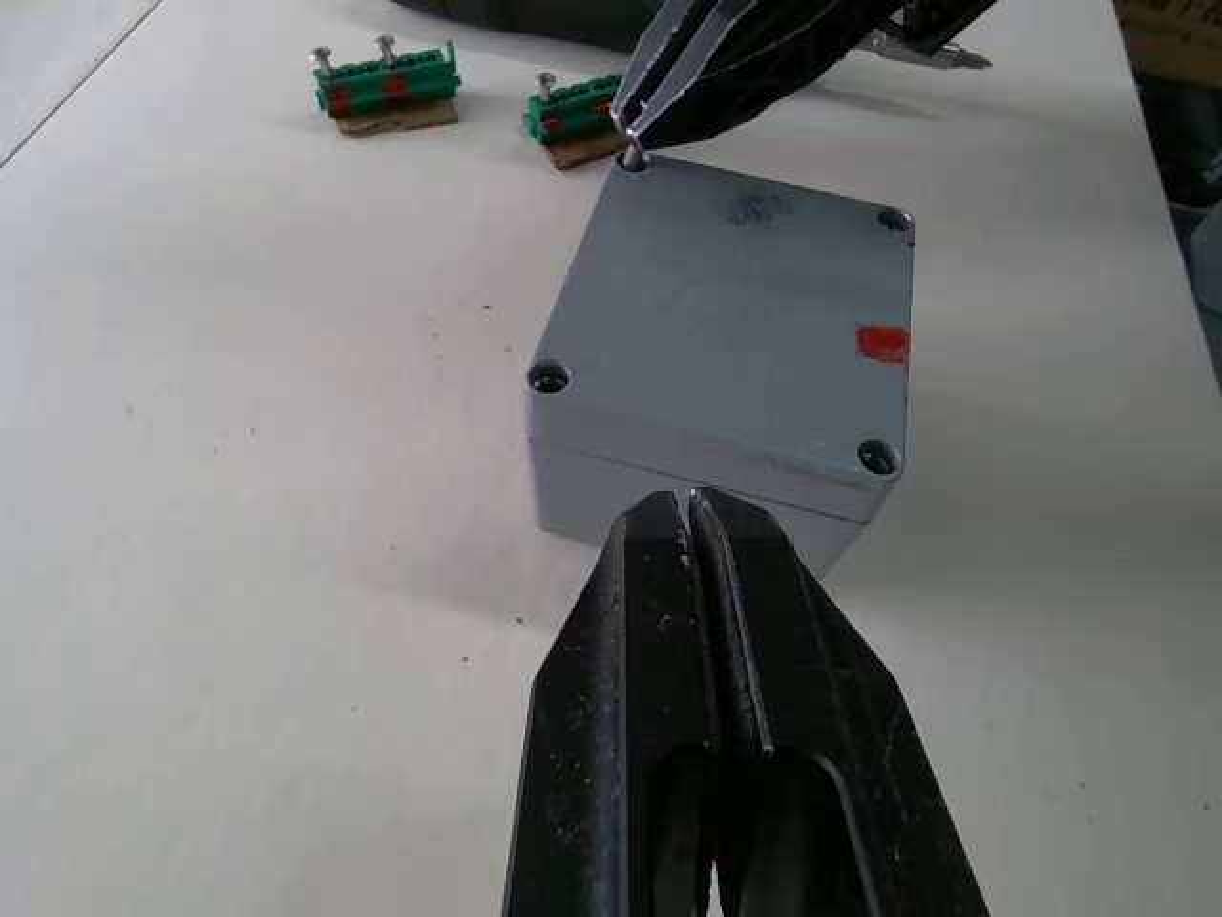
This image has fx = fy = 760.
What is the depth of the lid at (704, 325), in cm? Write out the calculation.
Real size ~ 7.0 cm
Endpoints: (562, 293), (906, 371)
Size in the image = sqrt((906 - 562)**2 + (371 - 293)**2) = 353 px
Depth = focal length * real size / size in the image = 760 * 7.0 / 353 = 15.1 cm
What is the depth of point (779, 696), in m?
0.061
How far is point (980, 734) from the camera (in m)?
0.168
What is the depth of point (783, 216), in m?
0.169
